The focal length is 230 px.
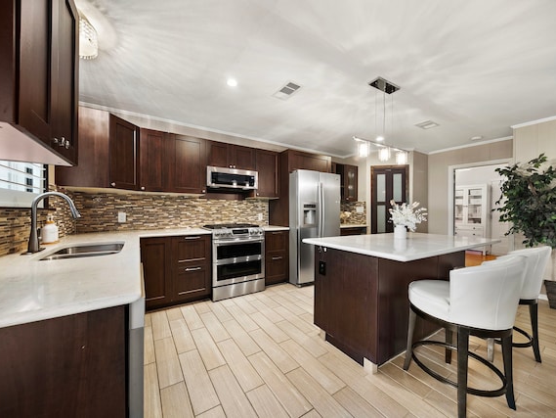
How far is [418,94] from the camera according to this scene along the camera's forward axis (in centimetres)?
261

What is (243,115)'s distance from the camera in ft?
10.3

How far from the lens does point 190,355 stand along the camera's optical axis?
1875 millimetres

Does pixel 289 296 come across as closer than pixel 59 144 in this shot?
No

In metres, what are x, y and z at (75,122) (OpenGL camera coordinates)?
(-1.07, 0.45, -1.16)

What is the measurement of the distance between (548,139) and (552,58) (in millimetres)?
1928

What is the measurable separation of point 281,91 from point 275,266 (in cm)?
252

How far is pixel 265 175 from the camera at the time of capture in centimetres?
384

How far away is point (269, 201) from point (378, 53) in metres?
2.86

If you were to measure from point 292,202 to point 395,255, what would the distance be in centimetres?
243

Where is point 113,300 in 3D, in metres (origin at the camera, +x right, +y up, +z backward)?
(-0.56, -0.31, -0.76)

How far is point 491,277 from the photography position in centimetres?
123

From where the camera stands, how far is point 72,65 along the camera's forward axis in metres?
1.09

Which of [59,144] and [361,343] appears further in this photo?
[361,343]

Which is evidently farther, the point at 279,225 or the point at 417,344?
the point at 279,225

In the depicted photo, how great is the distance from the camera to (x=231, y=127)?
365cm

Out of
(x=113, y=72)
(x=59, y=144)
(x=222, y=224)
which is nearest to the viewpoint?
(x=59, y=144)

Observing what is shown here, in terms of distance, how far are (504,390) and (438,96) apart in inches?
108

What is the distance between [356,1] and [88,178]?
280 centimetres

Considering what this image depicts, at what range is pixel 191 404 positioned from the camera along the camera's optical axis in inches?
55.5

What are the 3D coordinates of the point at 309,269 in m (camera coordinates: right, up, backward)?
(0.51, -1.01, -3.75)

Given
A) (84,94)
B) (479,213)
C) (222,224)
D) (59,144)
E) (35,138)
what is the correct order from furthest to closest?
(479,213), (222,224), (84,94), (59,144), (35,138)

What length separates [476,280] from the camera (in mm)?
1238
